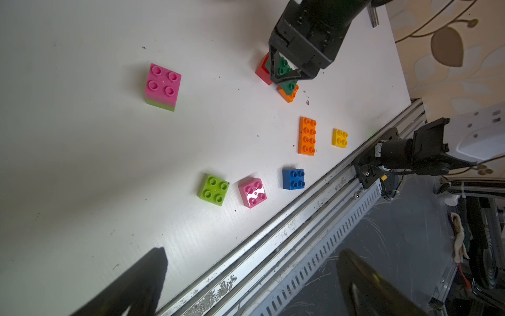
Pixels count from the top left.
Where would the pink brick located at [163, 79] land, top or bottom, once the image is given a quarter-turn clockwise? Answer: Top.
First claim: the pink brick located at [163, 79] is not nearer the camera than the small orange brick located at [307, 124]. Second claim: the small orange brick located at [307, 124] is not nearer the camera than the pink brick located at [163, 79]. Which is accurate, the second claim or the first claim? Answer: The second claim.
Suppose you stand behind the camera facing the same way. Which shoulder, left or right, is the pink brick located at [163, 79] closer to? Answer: Left.
